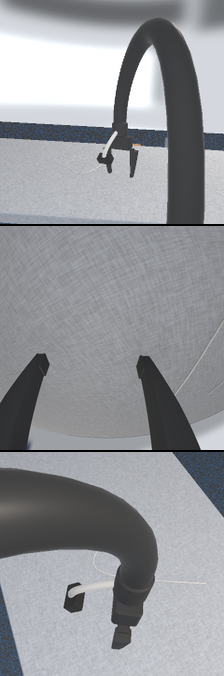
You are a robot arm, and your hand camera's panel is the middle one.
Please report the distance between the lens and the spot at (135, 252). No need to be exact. 0.07 m
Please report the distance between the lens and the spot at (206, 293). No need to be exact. 0.08 m
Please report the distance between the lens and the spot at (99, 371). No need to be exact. 0.14 m
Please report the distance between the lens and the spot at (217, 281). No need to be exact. 0.07 m
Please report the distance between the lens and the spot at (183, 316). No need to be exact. 0.09 m
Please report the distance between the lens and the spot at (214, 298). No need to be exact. 0.08 m
